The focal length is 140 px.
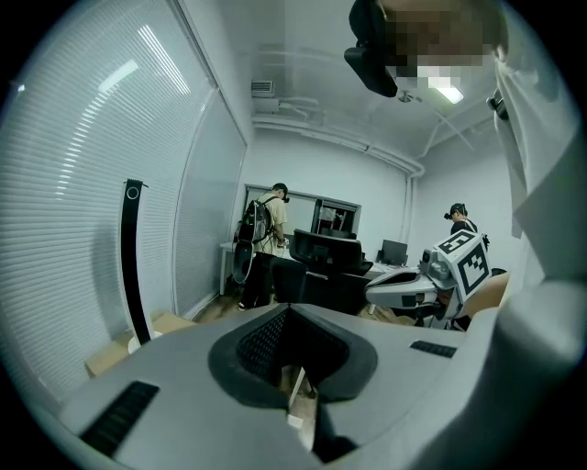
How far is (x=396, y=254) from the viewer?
2.31 meters

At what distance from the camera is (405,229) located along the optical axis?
249.2 centimetres

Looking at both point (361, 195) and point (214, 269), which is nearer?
point (214, 269)

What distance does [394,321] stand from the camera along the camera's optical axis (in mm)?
1685

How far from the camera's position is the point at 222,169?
148.9 centimetres

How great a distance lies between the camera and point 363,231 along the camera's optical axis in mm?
2477

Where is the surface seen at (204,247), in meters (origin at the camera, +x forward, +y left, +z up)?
(1.434, 0.987, -0.133)

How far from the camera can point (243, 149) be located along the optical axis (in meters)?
1.96

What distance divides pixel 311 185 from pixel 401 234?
217.2 centimetres

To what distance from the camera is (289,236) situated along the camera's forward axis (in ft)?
7.72

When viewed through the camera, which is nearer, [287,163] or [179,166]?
[179,166]

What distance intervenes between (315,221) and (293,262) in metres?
2.06

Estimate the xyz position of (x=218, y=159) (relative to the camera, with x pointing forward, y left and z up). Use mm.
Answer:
(1348, 821, 864)

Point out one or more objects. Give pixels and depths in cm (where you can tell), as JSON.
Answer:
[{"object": "backpack", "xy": [265, 229]}, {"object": "dark office chair", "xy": [323, 249], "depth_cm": 51.1}]

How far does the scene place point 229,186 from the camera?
181.3cm

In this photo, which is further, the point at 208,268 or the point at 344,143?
the point at 344,143

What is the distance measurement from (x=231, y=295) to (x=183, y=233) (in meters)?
1.25

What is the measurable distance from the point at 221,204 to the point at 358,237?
235.9 centimetres
